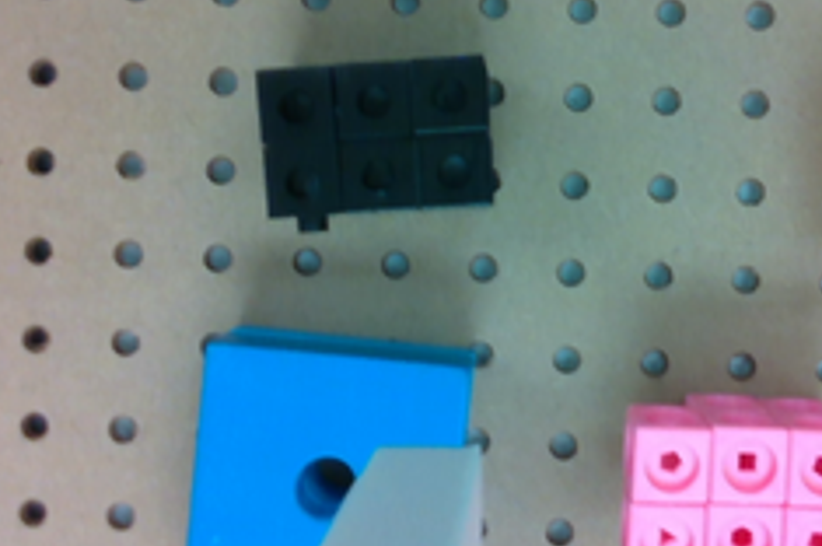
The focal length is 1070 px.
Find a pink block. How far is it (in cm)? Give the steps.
Position in the image: (743, 533)
Endpoints: (708, 544), (781, 544)
Size in pixels = 781 - 708 = 73 px
Physical size ≈ 1.9 cm
Depth = focal length × physical size / size in pixels = 1070 × 1.9 / 73 = 27.8 cm
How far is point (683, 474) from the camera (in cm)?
27.3
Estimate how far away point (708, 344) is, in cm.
31.1
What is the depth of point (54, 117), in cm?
30.7
